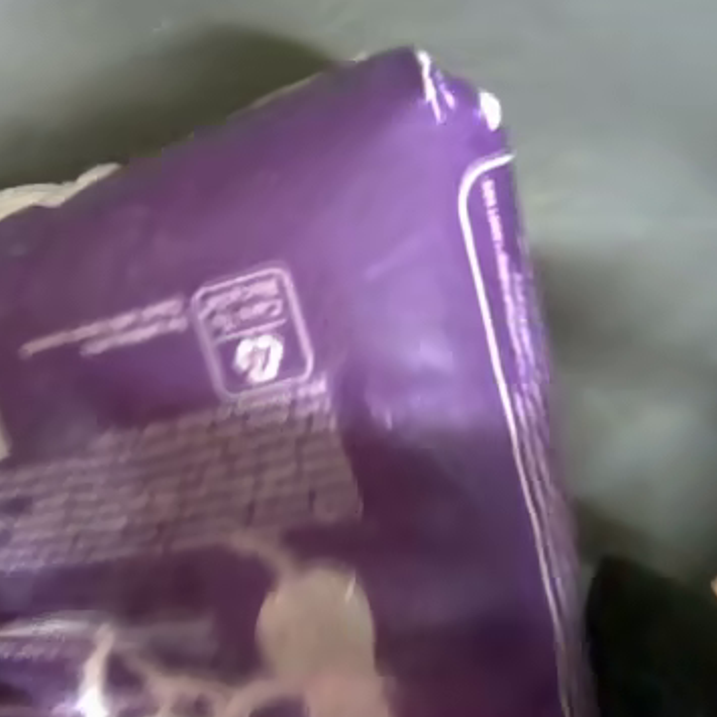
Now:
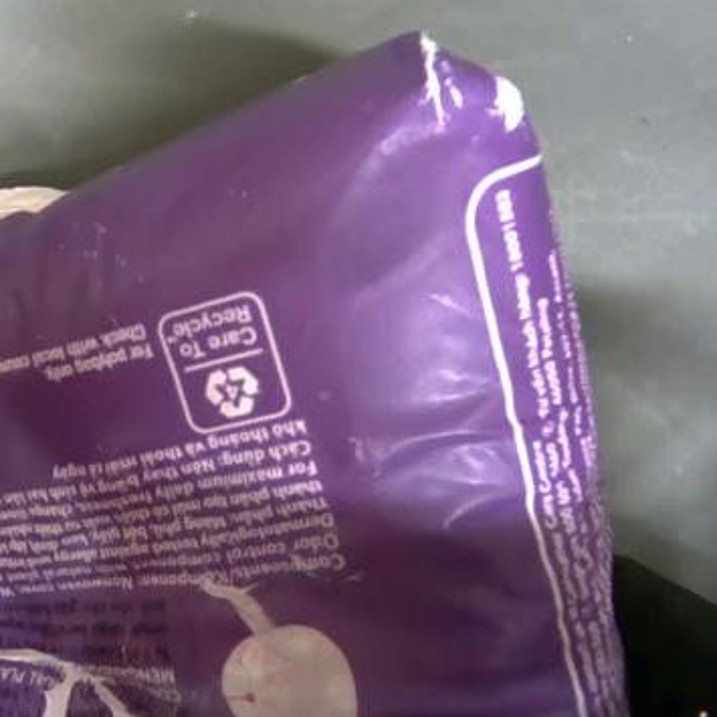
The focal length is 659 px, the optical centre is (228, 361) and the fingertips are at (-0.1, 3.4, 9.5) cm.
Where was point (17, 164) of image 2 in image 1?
out of view
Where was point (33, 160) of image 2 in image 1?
[14, 164]
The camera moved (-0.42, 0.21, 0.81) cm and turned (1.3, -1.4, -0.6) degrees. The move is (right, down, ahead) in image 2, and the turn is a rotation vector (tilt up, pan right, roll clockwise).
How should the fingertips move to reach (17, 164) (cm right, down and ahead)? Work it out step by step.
In image 1: out of view, so can't triangulate
Estimated depth ≈ 11.6 cm
Right of the camera = (x - centre x) × depth / focal length = (17 - 228) × 11.6 / 659 = -3.7 cm
Down from the camera = (y - centre y) × depth / focal length = (164 - 361) × 11.6 / 659 = -3.5 cm
From the fingertips = (right, down, depth) - fingertips = (-3.7, -3.5, 11.6) - (-0.1, 3.4, 9.5) = (-3.6, -6.9, 2.1) cm
Between the fingers? no
